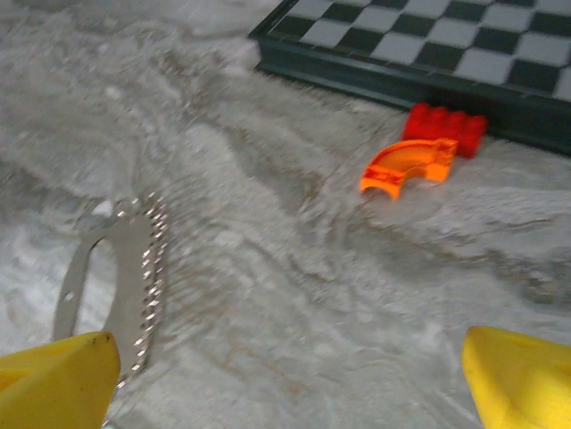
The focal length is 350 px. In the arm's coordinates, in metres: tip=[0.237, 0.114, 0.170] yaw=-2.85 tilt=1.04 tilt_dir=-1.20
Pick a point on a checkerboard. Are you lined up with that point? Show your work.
Checkerboard: at (506, 44)
Spot straight below the gripper: (324, 405)
Offset right in the image: about 0.193 m
Offset up in the image: about 0.285 m
Image right, in the arm's axes = (cos(yaw), sin(yaw)) = (cos(-2.85), sin(-2.85)) = (-0.958, -0.287)
Image up, in the arm's axes = (-sin(yaw), cos(yaw)) = (0.287, -0.958)
Move = offset right * image right + offset up * image up = 0.193 * (-0.958, -0.287) + 0.285 * (0.287, -0.958) = (-0.103, -0.328) m
New position = tip + move = (0.237, 0.114) + (-0.103, -0.328) = (0.134, -0.214) m
Length of the move = sqrt((-0.103)^2 + (-0.328)^2) = 0.344 m
Lined up (within 0.02 m)? 0.344 >= 0.02, so no
